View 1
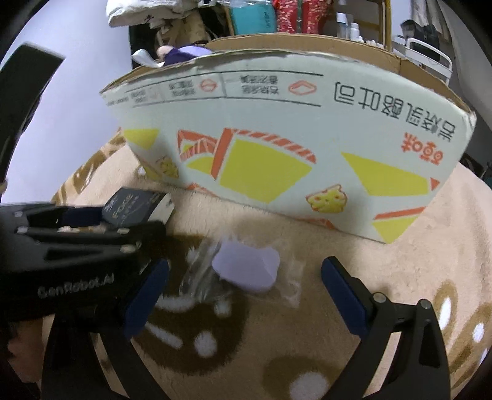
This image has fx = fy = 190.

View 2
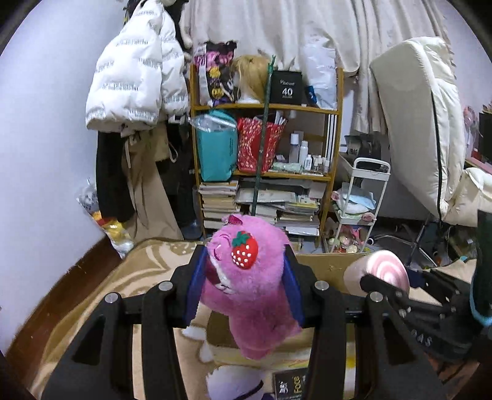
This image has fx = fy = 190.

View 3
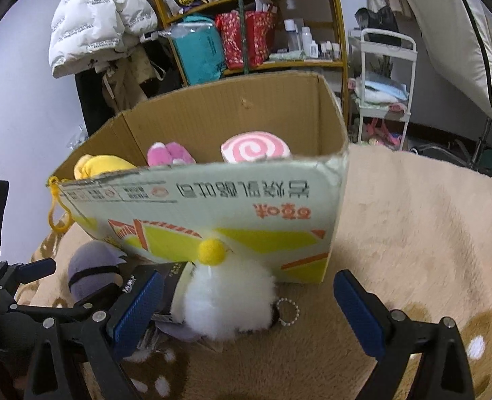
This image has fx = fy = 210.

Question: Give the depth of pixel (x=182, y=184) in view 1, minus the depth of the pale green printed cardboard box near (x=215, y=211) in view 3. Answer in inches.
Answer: 2.6 inches.

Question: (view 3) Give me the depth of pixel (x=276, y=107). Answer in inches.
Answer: ~7.5 inches.

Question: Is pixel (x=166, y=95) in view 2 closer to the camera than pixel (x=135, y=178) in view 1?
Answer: No.

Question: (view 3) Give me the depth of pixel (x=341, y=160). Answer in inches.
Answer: ~2.6 inches.

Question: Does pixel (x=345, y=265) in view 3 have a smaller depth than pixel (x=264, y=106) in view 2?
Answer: Yes.

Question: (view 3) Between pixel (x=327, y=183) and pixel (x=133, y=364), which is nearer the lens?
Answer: Pixel (x=327, y=183).

